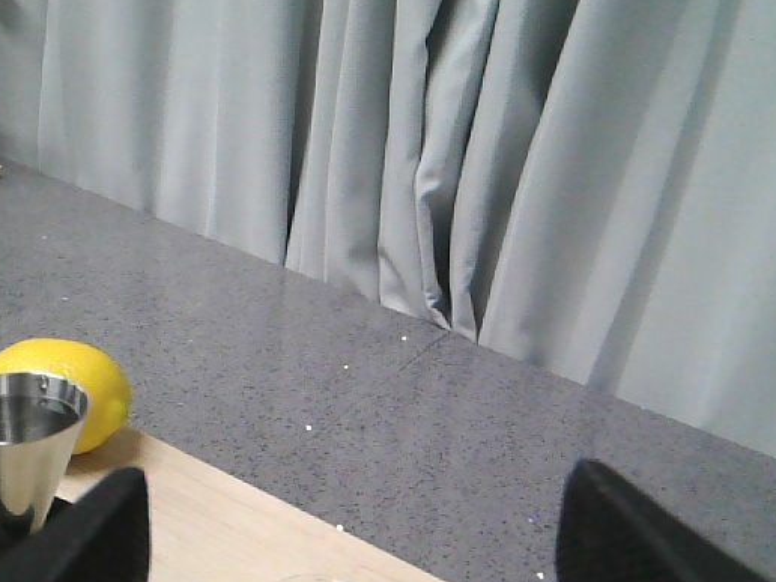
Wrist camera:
1. How far in the gripper's pointing direction does the lemon at (78, 361) lie beyond the fingertips?
10.9 inches.
2. How far in the gripper's pointing direction does the jigger at (15, 424) lie beyond the fingertips?
5.8 inches.
3. By how much, and which way, is the jigger at (15, 424) off to the side of the gripper?
Left 5.1 inches.
4. What lateral offset do the fingertips have to make up to be aligned with the lemon at (78, 361)?
Left 6.1 inches.
